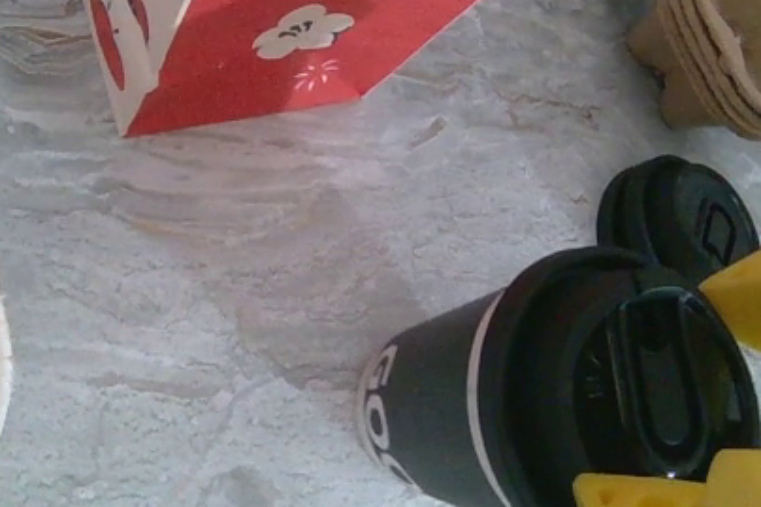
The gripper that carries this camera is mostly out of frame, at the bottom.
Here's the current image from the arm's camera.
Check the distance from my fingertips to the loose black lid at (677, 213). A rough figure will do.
30 centimeters.
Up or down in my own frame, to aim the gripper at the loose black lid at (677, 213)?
Down.
